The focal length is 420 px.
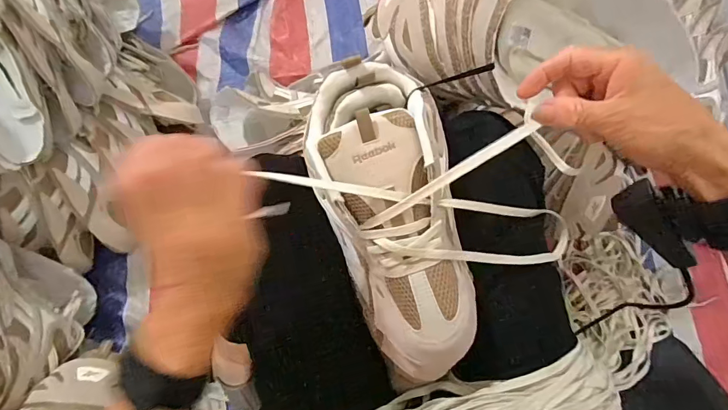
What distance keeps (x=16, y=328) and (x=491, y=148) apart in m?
0.636

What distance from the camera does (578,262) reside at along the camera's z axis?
72.6 centimetres

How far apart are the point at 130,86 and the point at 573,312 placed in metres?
0.828

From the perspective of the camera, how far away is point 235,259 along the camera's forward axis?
0.860 feet

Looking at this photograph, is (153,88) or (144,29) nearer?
(153,88)

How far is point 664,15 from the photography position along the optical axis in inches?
15.57

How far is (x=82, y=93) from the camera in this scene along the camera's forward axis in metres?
0.646

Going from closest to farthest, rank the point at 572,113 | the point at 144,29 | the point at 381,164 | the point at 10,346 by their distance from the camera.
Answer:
the point at 572,113 → the point at 381,164 → the point at 10,346 → the point at 144,29

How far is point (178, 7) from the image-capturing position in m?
0.865

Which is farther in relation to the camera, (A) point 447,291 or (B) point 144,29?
(B) point 144,29

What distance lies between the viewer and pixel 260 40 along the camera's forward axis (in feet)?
2.745

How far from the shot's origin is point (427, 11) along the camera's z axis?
1.286 feet

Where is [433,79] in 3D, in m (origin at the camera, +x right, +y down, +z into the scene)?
(0.069, -0.125, 0.413)

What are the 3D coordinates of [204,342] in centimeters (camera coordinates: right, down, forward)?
(-10.6, 9.2, 27.8)

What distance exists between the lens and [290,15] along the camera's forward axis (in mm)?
858

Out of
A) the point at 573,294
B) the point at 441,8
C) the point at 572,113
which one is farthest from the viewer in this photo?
the point at 573,294

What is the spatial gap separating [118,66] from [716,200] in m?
0.795

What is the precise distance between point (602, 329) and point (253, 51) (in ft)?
2.636

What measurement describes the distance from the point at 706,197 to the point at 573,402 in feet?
0.665

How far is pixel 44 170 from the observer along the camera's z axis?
25.13 inches

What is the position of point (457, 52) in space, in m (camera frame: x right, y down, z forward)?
(0.087, -0.142, 0.388)

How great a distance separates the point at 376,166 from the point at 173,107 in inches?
21.66

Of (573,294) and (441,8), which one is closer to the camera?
(441,8)
